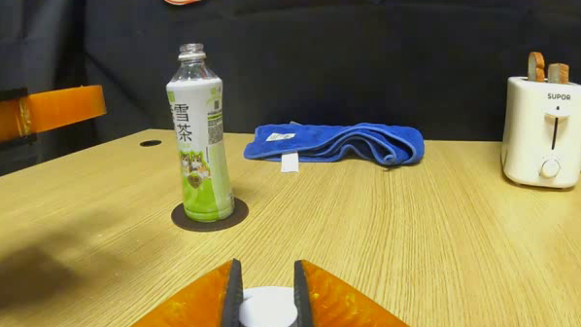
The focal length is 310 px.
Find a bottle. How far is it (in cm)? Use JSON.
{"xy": [194, 90], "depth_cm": 30.0}
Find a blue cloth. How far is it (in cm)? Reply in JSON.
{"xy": [384, 143], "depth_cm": 48.0}
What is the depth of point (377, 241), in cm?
27.4
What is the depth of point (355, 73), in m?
0.598
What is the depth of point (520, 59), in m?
0.417
